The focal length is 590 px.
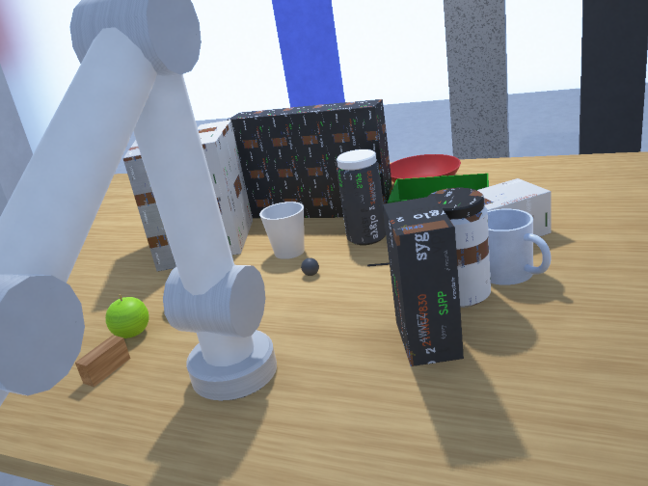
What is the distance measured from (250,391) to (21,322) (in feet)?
1.125

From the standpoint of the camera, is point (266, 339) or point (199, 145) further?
point (266, 339)

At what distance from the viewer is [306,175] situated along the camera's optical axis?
3.652 ft

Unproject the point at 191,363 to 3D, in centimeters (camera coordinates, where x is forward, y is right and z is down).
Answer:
(69.9, -15.8, 14.3)

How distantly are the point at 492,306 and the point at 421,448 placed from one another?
26.7 cm

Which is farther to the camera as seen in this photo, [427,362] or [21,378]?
[427,362]

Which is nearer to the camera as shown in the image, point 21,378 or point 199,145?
point 21,378

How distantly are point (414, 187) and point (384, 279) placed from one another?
0.309 meters

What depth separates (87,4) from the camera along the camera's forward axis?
0.526 meters

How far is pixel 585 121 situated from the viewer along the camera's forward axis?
180.4cm

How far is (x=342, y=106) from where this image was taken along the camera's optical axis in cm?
105.4

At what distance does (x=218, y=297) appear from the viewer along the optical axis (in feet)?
2.078

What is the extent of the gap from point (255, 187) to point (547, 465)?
2.523 feet

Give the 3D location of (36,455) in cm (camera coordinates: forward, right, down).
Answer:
(64.0, -31.9, 23.6)

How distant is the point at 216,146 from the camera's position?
967mm

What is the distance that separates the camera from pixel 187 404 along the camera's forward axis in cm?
68.5

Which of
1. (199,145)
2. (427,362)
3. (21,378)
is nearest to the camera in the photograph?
(21,378)

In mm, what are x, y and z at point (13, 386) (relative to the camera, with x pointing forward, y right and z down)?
(373, -201, 93)

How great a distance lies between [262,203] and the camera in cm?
117.2

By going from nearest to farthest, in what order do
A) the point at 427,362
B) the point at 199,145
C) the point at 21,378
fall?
the point at 21,378 < the point at 199,145 < the point at 427,362

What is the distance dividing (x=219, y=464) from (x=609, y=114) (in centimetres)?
161.9

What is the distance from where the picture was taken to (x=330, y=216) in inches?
44.69

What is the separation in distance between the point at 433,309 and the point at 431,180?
1.670 ft
